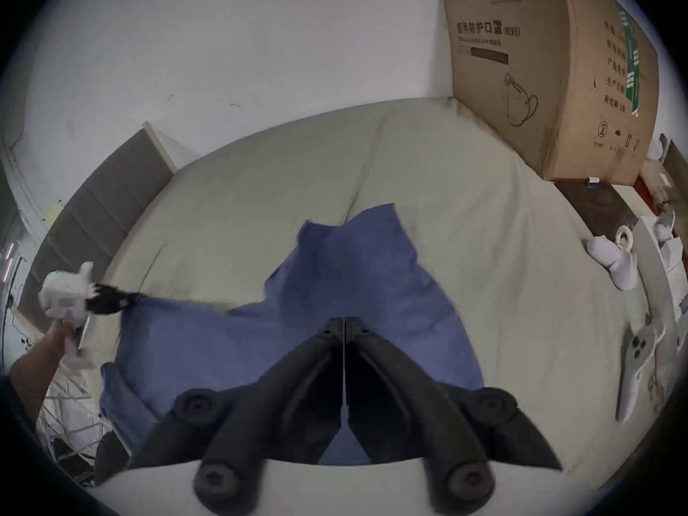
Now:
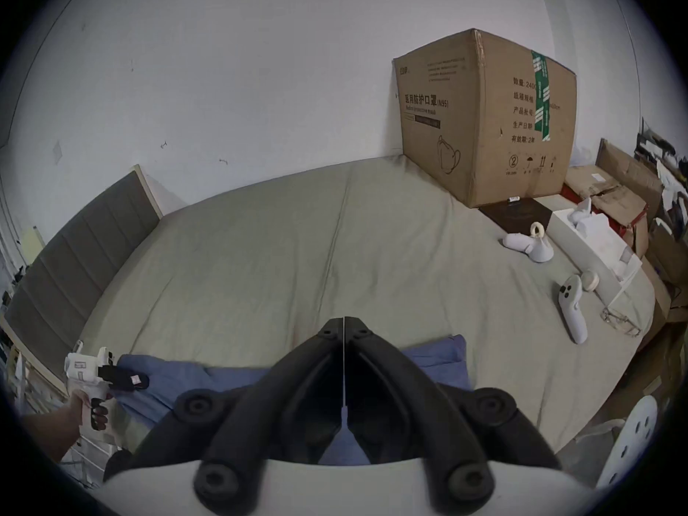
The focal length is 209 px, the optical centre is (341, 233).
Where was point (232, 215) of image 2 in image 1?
[238, 167]
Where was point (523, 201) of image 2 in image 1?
[601, 186]
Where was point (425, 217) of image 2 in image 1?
[487, 184]
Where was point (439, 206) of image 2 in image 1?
[506, 170]
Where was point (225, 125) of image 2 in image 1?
[233, 65]
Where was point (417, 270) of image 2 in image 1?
[470, 277]
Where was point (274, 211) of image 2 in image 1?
[283, 160]
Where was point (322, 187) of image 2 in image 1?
[348, 129]
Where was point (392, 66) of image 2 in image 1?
out of view
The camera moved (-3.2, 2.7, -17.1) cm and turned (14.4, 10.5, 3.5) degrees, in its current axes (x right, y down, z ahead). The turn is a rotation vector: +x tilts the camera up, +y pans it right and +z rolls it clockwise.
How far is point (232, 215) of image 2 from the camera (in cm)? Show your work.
Match in image 1: (238, 167)
Lens distortion: too large to triangulate
Depth by eye: about 74.9 cm
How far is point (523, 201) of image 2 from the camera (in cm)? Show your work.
Match in image 1: (601, 186)
Lens distortion: too large to triangulate
Depth by eye: about 51.3 cm
